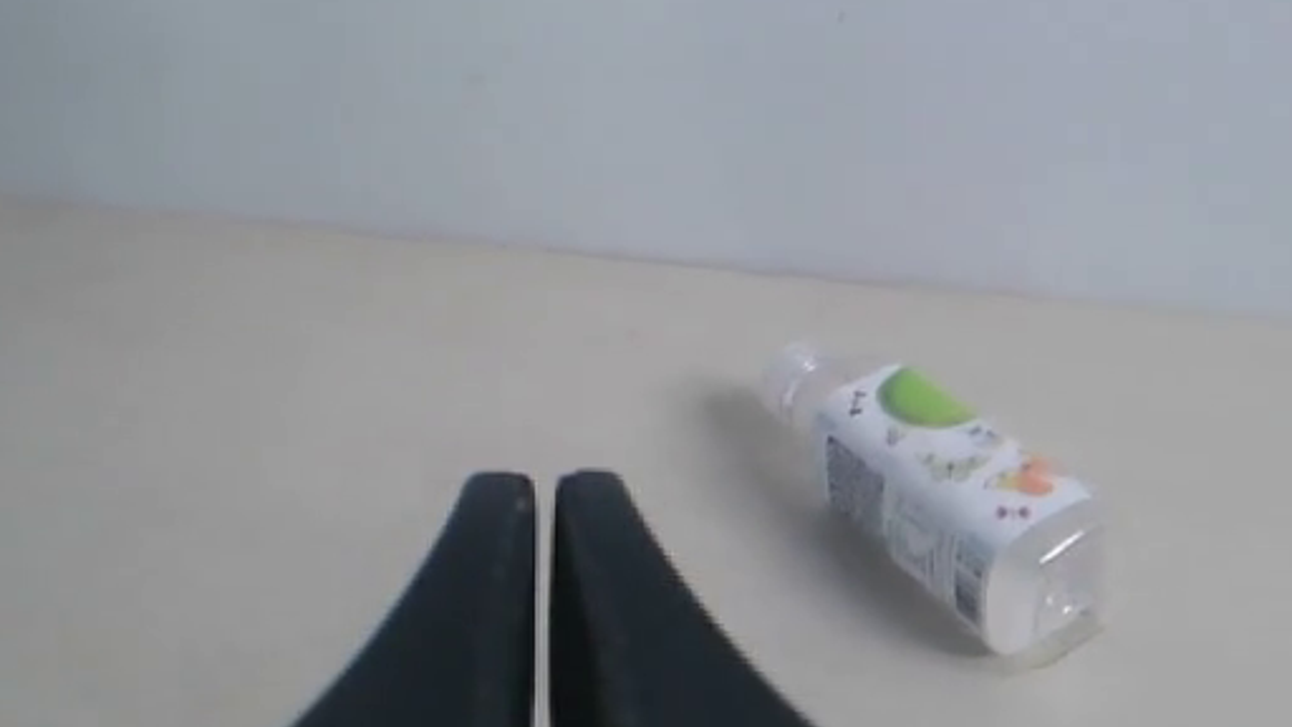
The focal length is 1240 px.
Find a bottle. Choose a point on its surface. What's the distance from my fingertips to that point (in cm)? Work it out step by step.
Where the fingertips would meet: pixel (532, 549), depth ≈ 12.0 cm
Bottle: pixel (942, 498), depth ≈ 49.6 cm
Ahead = object depth - fingertip depth = 49.6 - 12.0 = 37.6 cm
Right of the fingertips ≈ 16.1 cm
Down from the fingertips ≈ 7.9 cm
Straight-line distance = √(ahead² + right² + down²) = √(37.6² + 16.1² + 7.9²) = 41.7 cm
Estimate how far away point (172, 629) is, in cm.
58.9
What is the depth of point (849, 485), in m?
0.557
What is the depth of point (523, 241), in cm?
83.2
